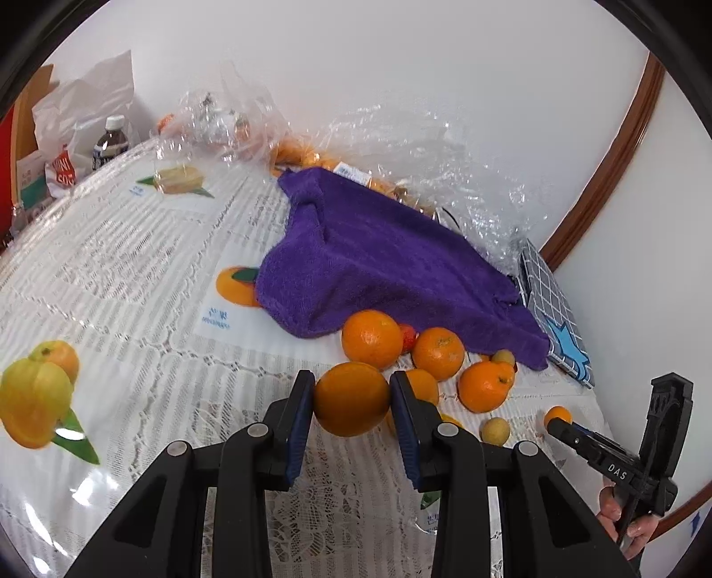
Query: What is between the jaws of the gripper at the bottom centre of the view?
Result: An orange
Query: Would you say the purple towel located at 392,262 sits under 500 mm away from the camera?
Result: yes
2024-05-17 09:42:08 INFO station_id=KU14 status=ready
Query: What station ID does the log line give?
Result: The log line gives the station ID as KU14.
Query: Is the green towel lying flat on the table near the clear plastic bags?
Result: The towel near the clear plastic bags is purple, not green.
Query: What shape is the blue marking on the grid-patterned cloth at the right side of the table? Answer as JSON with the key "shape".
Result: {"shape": "star"}
